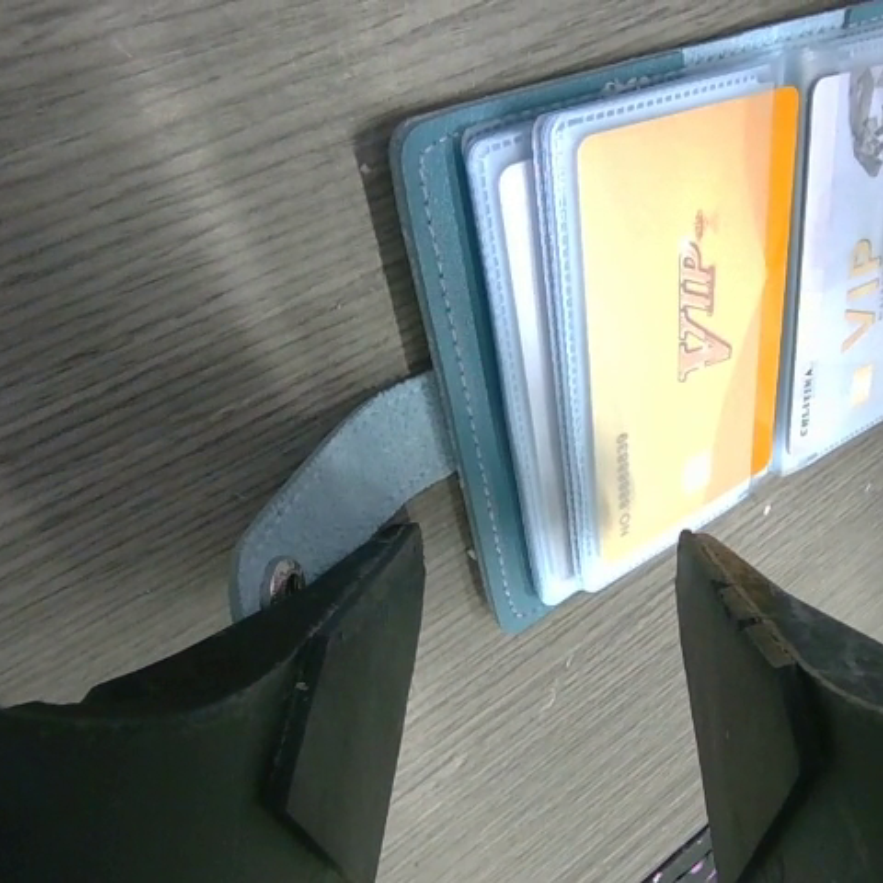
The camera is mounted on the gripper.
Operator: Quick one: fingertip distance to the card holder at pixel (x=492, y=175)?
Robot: About 2.6 inches.
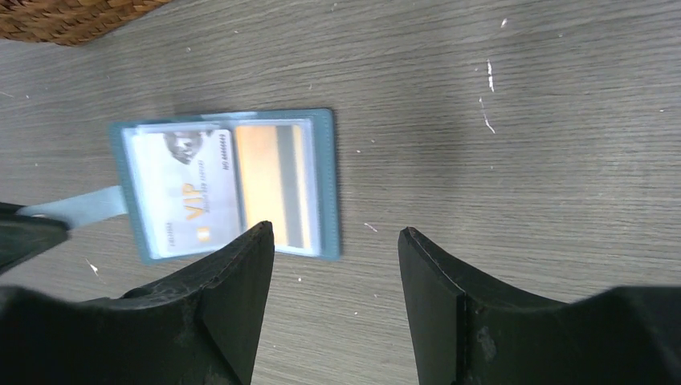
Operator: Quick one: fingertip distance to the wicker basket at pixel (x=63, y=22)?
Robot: About 10.0 inches.
